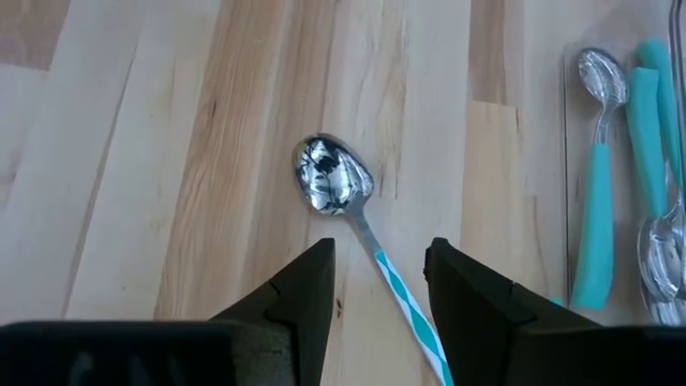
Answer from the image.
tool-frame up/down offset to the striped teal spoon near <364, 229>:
0.037 m down.
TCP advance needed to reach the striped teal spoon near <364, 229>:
0.093 m.
